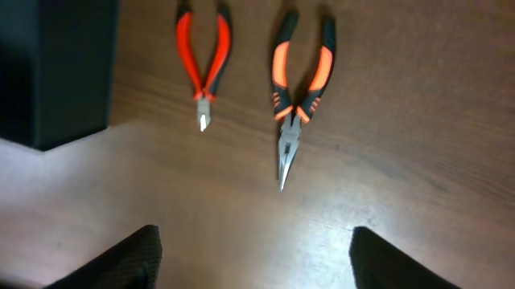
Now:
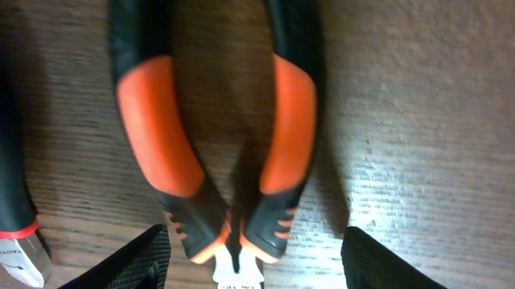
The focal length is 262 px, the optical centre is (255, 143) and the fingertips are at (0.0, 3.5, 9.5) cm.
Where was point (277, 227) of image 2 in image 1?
[312, 104]
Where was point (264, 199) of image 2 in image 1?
[309, 94]
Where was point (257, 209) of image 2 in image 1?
[305, 99]
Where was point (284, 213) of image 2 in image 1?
[315, 99]
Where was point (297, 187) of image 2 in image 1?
[322, 88]
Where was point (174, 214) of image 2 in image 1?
[278, 93]
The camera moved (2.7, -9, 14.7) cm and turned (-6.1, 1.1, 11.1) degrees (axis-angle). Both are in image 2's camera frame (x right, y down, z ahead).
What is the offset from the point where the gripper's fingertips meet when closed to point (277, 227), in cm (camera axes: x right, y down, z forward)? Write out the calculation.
Match in image 1: (312, 104)
Lens distortion: small
Without the rotation = (312, 104) rotated by (6.1, -1.1, -11.1) degrees = (297, 65)
Disparity in y = 65 - 227 = -162 px
Pixels from centre = 65 - 143 = -78 px
Depth = (focal length × move down - pixels from centre × move ahead) / disparity = (262 × (-9) - (-78) × 14.7) / (-162) = (-2358 - (-1146.6)) / (-162) = -1211.4 / (-162) = 7.5 cm
Right of the camera = (x - centre x) × depth / focal length = (277 - 255) × 7.5 / 262 = 0.6 cm
Down from the camera = (y - centre y) × depth / focal length = (227 - 143) × 7.5 / 262 = 2.4 cm
Offset = (right, down, depth) - fingertips = (0.6, 2.4, 7.5) - (0.0, 3.5, 9.5) = (0.6, -1.1, -2.0) cm
Between the fingers? no
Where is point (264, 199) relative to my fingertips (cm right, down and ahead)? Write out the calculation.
Match in image 1: (309, 94)
Lens distortion: small
Without the rotation = (309, 94) rotated by (6.1, -1.1, -11.1) degrees = (292, 55)
Disparity in y = 55 - 199 = -144 px
Pixels from centre = 55 - 143 = -88 px
Depth = (focal length × move down - pixels from centre × move ahead) / disparity = (262 × (-9) - (-88) × 14.7) / (-144) = (-2358 - (-1293.6)) / (-144) = -1064.4 / (-144) = 7.4 cm
Right of the camera = (x - centre x) × depth / focal length = (264 - 255) × 7.4 / 262 = 0.3 cm
Down from the camera = (y - centre y) × depth / focal length = (199 - 143) × 7.4 / 262 = 1.6 cm
Offset = (right, down, depth) - fingertips = (0.3, 1.6, 7.4) - (0.0, 3.5, 9.5) = (0.3, -1.9, -2.1) cm
Between the fingers? no
